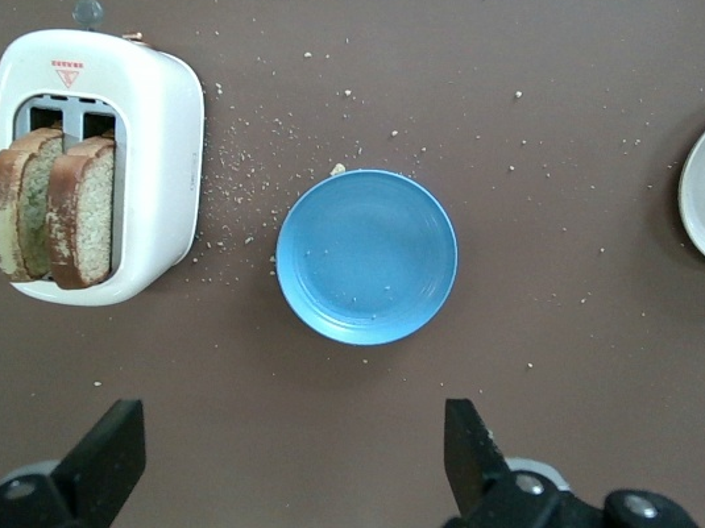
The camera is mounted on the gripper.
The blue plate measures 0.197 m across.
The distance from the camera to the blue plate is 0.571 m.
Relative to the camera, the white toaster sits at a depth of 0.412 m.
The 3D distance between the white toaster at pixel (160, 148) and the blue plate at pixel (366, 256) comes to 0.259 m.
